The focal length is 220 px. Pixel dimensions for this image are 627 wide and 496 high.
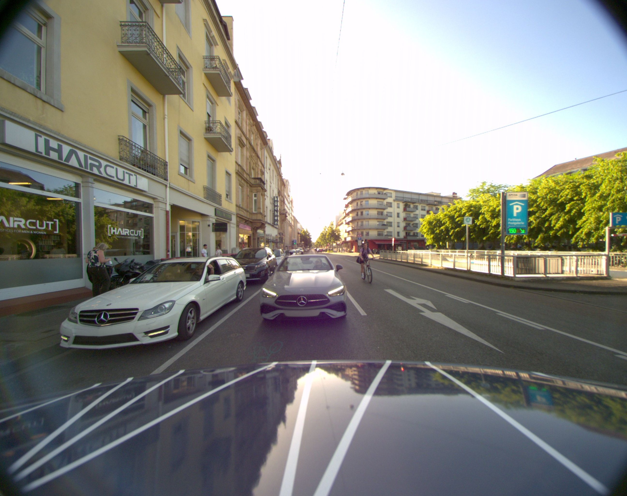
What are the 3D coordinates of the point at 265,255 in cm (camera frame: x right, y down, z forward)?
(-249, 24, 1106)

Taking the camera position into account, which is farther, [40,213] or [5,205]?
[40,213]

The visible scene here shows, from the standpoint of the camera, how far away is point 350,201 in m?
65.3

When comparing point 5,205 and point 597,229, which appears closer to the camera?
point 5,205

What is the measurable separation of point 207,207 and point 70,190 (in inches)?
295

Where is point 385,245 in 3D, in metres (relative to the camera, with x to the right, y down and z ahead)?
(20.27, -1.32, 63.26)

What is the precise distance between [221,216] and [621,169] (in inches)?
990

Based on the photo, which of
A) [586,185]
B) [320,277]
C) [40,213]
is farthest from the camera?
[586,185]

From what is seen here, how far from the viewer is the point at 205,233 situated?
14.3 m

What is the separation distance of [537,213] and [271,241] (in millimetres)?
28559

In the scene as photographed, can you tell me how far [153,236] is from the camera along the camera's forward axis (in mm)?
9536

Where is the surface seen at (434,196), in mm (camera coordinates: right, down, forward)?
(38397, -17427, 70765)

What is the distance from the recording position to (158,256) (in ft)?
31.3

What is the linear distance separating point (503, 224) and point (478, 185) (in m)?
40.2

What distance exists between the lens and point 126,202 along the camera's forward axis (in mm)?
9576

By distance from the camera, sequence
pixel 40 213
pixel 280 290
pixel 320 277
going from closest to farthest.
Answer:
pixel 280 290
pixel 320 277
pixel 40 213

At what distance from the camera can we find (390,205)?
6377 centimetres

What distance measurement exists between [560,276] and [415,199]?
64.0 metres

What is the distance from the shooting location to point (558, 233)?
1796cm

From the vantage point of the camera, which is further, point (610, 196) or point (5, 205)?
point (610, 196)

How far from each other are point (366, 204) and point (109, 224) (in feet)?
183

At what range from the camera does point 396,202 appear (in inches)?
2537

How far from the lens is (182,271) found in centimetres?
516
